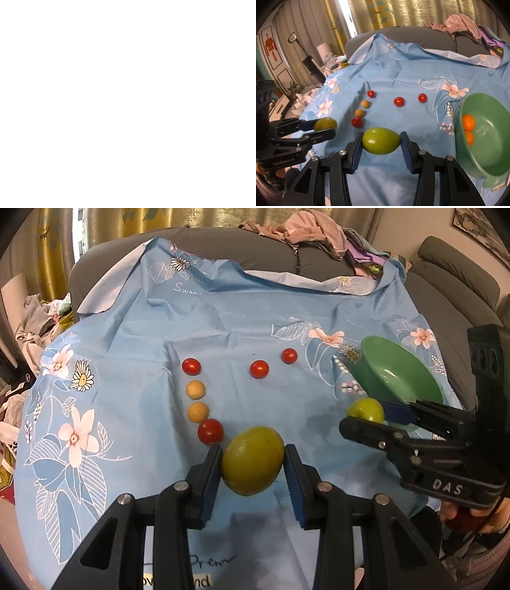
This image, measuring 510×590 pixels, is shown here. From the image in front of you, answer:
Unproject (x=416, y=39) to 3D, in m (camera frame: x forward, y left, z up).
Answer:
(0.432, -0.196, 0.398)

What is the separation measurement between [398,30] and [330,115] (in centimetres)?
59.4

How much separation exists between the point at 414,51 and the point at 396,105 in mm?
374

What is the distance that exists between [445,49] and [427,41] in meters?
0.12

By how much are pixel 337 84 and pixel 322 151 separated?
0.31 metres

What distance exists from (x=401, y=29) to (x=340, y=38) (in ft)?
2.73

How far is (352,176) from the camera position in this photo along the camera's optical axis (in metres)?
0.15

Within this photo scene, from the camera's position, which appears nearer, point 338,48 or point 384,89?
point 384,89

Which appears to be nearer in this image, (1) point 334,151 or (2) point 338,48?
(1) point 334,151

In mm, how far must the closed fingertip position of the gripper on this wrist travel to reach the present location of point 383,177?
86

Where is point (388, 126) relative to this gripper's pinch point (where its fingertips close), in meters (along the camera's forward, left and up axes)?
(0.116, -0.015, -0.010)

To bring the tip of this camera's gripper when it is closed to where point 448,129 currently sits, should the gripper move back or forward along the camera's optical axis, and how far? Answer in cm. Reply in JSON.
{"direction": "forward", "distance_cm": 3.7}

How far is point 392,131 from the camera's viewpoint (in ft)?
0.36

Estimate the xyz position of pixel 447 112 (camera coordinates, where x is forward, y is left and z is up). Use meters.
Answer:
(0.194, -0.152, -0.009)

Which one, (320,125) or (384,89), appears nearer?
(320,125)

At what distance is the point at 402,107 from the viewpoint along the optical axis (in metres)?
0.28

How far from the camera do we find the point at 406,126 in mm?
233

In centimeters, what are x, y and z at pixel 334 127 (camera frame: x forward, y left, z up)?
(14.2, 7.8, -3.0)

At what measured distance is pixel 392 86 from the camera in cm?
33.2

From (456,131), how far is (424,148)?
76 millimetres

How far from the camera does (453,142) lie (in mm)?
142

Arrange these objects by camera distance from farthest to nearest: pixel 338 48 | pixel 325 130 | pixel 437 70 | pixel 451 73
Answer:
pixel 338 48 → pixel 437 70 → pixel 451 73 → pixel 325 130

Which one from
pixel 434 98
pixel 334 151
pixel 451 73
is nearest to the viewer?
pixel 334 151

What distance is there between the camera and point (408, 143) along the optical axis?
0.301ft

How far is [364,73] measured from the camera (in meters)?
0.46

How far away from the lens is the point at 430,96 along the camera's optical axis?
0.895ft

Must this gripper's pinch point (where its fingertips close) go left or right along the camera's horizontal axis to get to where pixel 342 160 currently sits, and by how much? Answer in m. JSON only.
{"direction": "left", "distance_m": 0.034}
